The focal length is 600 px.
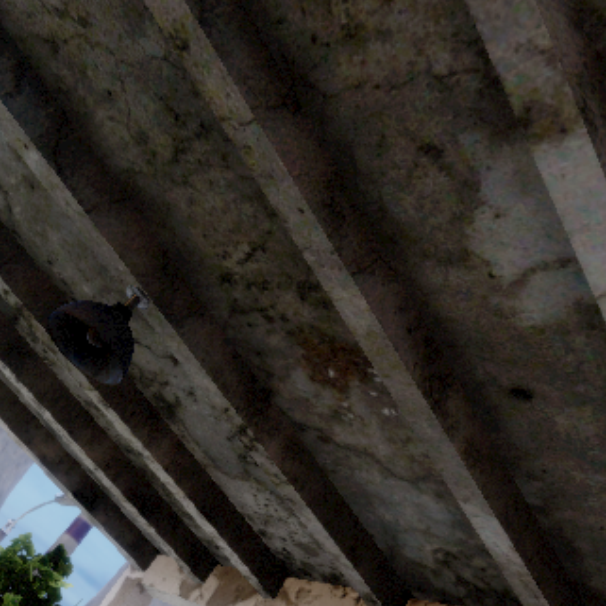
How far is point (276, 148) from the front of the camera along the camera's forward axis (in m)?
2.51

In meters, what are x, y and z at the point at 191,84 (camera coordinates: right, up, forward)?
(-0.53, 0.99, 2.81)

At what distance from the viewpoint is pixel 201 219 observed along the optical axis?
3.30m

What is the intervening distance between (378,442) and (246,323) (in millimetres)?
1109

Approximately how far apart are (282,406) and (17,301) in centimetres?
203

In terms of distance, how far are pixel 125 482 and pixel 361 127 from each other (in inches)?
167

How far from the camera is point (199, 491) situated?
494 cm

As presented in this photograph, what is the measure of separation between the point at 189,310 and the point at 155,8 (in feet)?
5.74

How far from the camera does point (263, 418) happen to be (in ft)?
12.9

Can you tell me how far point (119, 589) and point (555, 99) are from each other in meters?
6.67

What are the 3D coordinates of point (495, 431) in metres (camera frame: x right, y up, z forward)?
(0.98, -0.70, 3.36)

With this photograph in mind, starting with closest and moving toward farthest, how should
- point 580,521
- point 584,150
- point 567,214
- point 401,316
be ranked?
1. point 584,150
2. point 567,214
3. point 401,316
4. point 580,521

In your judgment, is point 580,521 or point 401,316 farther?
point 580,521

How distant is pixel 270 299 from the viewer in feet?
11.3

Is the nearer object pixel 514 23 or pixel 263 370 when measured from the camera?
pixel 514 23

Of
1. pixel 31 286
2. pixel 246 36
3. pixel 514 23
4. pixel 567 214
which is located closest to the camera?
pixel 514 23

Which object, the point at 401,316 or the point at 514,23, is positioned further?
the point at 401,316

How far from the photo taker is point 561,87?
1998 mm

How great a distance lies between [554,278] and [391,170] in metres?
0.80

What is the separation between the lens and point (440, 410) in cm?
309

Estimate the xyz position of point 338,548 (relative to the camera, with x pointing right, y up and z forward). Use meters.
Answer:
(0.23, -1.75, 4.26)

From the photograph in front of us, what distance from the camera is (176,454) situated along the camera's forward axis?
4.84m

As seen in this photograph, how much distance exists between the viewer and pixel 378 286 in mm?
2872
